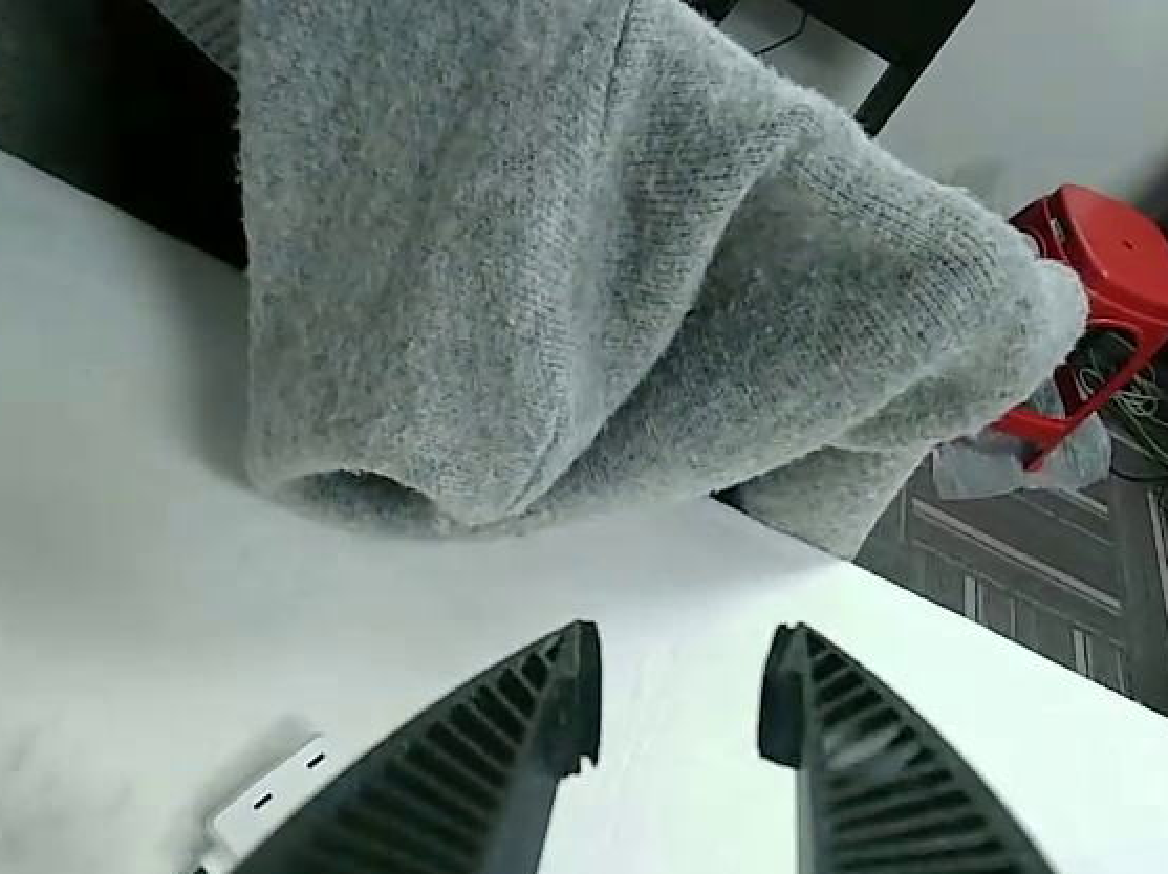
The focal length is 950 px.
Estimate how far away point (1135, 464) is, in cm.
185.4
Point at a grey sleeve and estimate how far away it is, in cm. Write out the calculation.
Position in the image: (600, 275)
Opposite edges: (249, 255), (1083, 293)
Apparent size = √((1083 - 249)² + (293 - 255)²) = 835 px
Actual size ≈ 25.7 cm
Distance = focal length · actual size / apparent size = 950 · 25.7 / 835 = 29.2 cm
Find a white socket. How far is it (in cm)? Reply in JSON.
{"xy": [265, 805], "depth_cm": 35.5}
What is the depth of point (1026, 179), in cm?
174.4
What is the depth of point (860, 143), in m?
0.258
